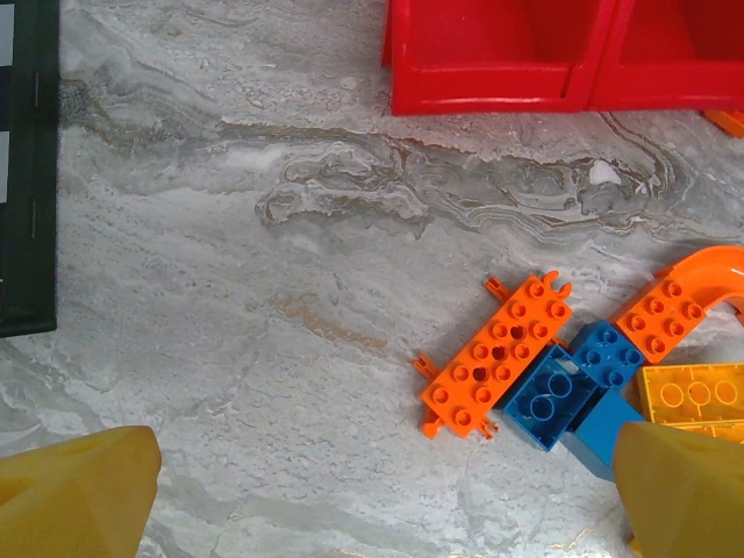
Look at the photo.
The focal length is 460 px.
Question: Estimate the position of the orange arch with respect to the gripper's fingertips: three numbers x, y, z in cm, camera axes x right, y forward, z up.
Answer: (16.6, 16.7, 1.9)

